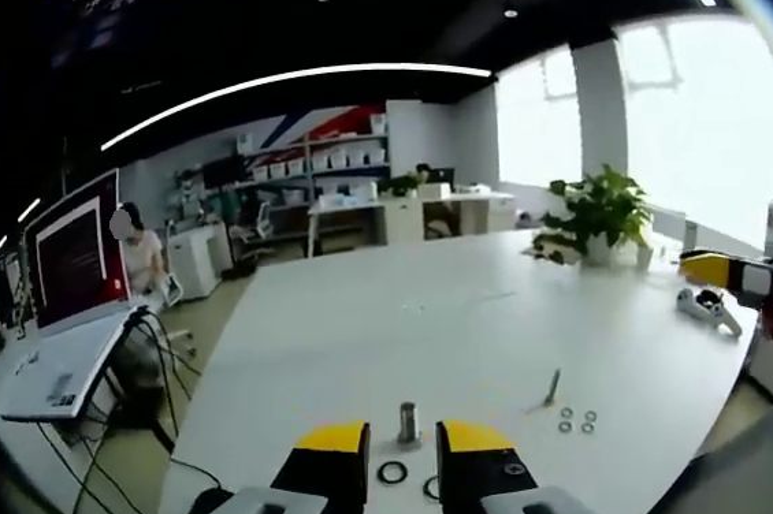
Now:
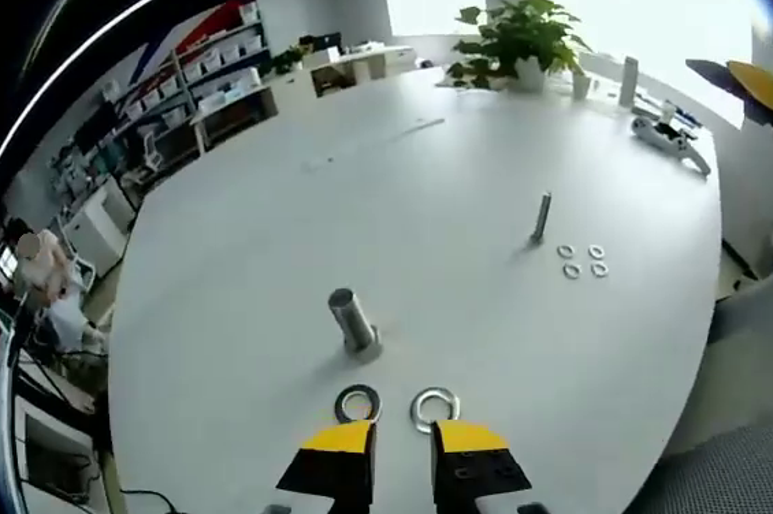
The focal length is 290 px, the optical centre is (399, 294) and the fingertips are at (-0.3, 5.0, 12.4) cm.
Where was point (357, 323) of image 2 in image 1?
[412, 425]
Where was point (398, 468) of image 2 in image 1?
out of view
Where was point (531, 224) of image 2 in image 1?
[547, 389]
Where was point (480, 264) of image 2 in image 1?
[502, 411]
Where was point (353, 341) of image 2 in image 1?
[406, 434]
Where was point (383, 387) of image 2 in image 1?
[413, 468]
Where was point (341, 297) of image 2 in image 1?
[409, 405]
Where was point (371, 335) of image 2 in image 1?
[416, 436]
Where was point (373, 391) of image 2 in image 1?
[405, 468]
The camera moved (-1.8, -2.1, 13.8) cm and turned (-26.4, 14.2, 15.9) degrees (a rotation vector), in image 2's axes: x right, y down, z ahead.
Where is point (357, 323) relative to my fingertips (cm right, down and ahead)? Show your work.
Match in image 1: (412, 425)
Lens distortion: too large to triangulate
Depth ≈ 19.3 cm
Right of the camera = (x − centre x) × depth ÷ focal length = (357 − 399) × 19.3 ÷ 290 = -2.8 cm
Down from the camera = (y − centre y) × depth ÷ focal length = (323 − 294) × 19.3 ÷ 290 = 1.9 cm
From the fingertips = (right, down, depth) − fingertips = (-2.8, 1.9, 19.3) − (-0.3, 5.0, 12.4) = (-2.5, -3.1, 6.9) cm
Would closing now pinch that exact spot? no
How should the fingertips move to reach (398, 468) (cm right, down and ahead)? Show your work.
Match in image 1: out of view, so can't triangulate
Depth ≈ 17.2 cm
Right of the camera ≈ -0.1 cm
Down from the camera ≈ 11.8 cm
From the fingertips = (right, down, depth) − fingertips = (-0.1, 11.8, 17.2) − (-0.3, 5.0, 12.4) = (0.2, 6.8, 4.8) cm
Would closing now pinch that exact spot? no
